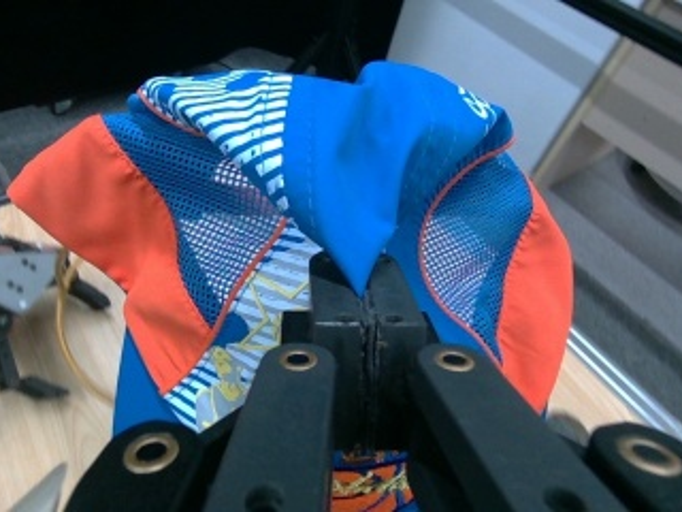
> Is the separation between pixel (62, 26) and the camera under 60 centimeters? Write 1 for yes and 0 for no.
0
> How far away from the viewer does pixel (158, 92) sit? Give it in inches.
4.6
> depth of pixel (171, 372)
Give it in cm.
13.5
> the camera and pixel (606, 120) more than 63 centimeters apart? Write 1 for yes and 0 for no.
1
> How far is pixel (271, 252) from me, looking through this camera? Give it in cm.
12.8
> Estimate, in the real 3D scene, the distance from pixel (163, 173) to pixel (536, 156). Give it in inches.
62.0
